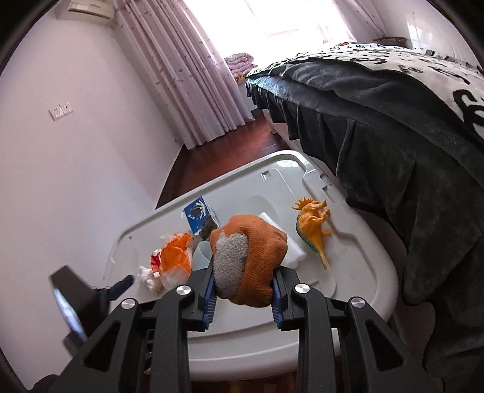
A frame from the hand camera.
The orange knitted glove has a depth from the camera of 9.4cm.
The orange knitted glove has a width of 3.5cm.
